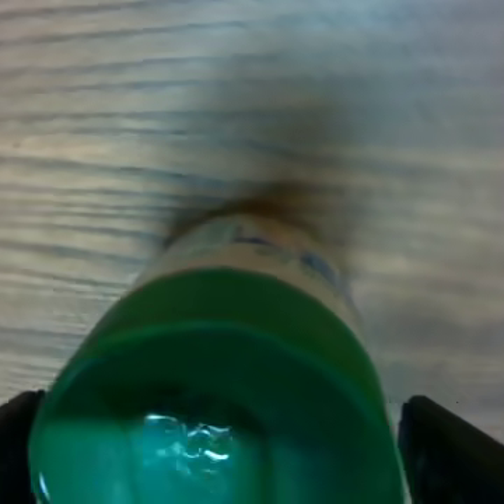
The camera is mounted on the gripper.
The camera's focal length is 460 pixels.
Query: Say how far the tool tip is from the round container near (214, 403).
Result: 0.028 m in a straight line.
